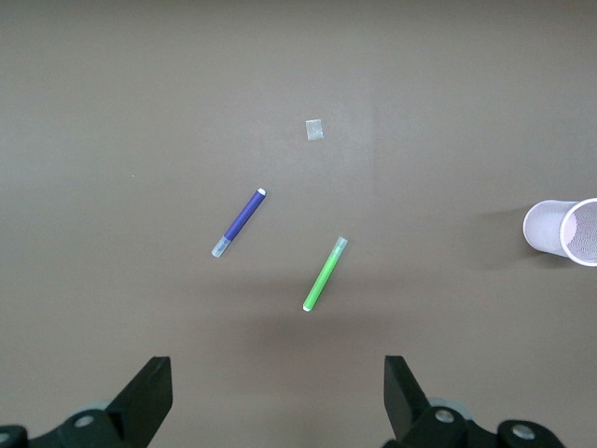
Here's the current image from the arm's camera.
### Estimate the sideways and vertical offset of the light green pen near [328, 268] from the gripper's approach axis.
5.3 centimeters to the right, 3.7 centimeters down

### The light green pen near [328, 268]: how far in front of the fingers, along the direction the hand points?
40.8 centimeters

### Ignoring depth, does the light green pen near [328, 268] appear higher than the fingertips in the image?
yes

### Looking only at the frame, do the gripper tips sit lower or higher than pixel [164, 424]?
higher

